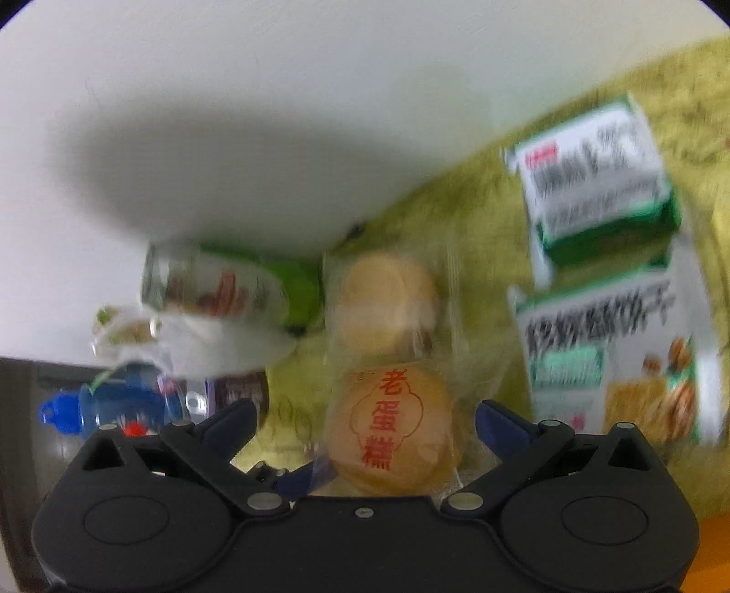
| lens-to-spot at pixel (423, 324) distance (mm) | 217 |
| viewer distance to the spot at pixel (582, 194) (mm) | 130 |
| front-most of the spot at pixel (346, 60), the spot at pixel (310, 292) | spot at pixel (346, 60) |
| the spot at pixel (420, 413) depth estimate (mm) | 153 |
